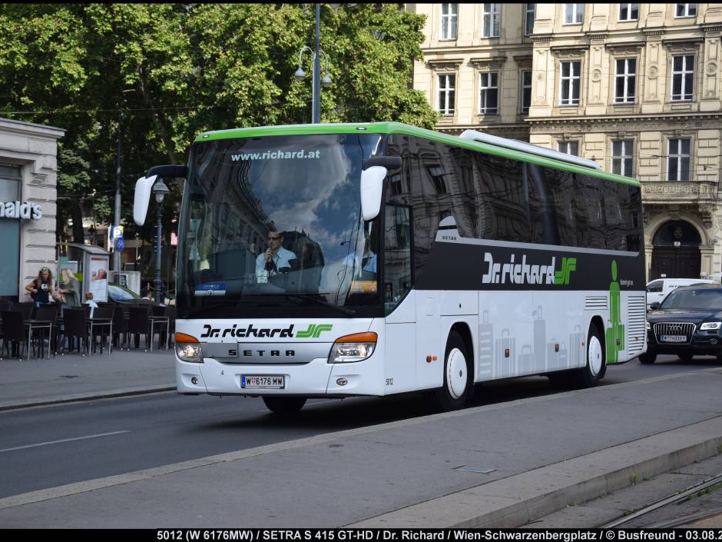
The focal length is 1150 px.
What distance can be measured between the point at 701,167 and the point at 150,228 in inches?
1093

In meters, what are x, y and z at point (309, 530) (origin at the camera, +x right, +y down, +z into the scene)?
(-0.28, 1.41, 6.26)

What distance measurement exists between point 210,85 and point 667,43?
27940 mm

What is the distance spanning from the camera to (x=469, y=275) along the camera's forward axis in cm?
1452

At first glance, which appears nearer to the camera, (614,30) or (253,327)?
(253,327)

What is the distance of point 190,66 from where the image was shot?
4229 centimetres

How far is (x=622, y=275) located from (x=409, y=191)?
795 cm

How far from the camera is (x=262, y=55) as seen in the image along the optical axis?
41.6m

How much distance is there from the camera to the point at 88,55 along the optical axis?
42134 millimetres

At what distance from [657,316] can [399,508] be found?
19.6 meters

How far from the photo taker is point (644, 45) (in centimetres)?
5979

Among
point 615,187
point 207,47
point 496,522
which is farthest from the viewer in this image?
point 207,47

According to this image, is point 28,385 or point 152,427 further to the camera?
point 28,385

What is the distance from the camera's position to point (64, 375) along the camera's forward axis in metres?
20.0

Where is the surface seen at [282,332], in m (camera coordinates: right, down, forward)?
(-0.84, 0.66, 12.31)

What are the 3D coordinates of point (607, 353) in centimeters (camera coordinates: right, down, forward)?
(413, 138, 1932)

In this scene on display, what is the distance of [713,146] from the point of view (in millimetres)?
57937

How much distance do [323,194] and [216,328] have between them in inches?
74.0

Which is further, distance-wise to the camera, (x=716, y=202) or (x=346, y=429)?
(x=716, y=202)

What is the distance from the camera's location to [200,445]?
11.4 m

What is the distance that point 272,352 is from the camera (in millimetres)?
12375

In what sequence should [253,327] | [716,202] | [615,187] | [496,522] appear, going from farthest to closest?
[716,202], [615,187], [253,327], [496,522]

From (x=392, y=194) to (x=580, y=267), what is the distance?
6247mm
